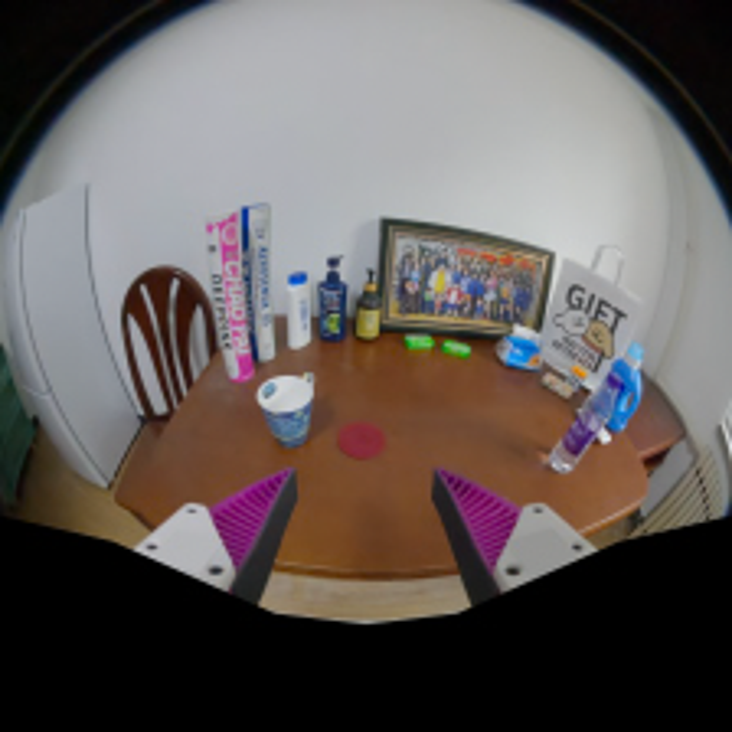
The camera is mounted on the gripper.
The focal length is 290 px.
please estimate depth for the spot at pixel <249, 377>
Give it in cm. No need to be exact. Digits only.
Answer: 64
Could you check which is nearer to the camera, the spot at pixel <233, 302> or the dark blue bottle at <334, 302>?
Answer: spot at pixel <233, 302>
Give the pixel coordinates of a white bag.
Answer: <593, 321>
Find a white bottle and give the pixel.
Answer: <299, 312>
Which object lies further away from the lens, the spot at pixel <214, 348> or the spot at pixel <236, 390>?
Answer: spot at pixel <214, 348>
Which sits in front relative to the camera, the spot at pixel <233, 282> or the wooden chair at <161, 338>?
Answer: spot at pixel <233, 282>
